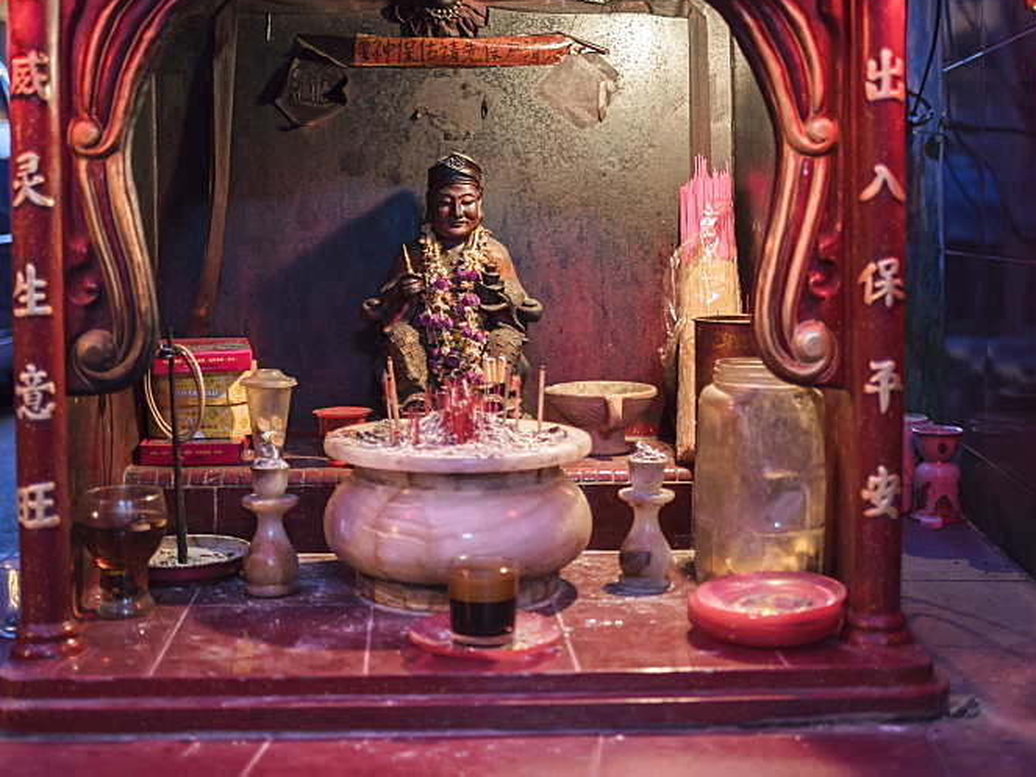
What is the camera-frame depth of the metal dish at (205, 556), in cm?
415.2
